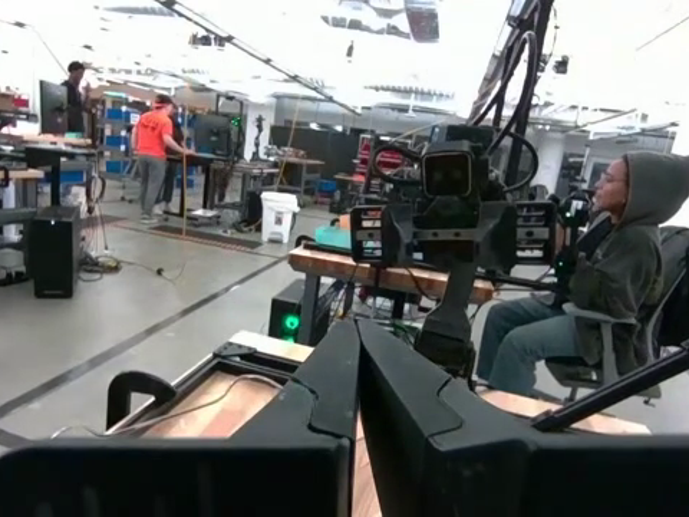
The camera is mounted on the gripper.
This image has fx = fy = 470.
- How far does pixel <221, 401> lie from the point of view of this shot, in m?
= 0.70
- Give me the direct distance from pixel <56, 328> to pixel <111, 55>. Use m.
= 3.88
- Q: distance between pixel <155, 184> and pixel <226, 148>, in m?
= 0.94
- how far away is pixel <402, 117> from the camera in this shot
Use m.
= 5.57
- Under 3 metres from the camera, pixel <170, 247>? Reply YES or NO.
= NO
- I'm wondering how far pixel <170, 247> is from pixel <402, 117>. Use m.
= 3.09
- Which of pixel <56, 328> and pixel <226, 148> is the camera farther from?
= pixel <226, 148>
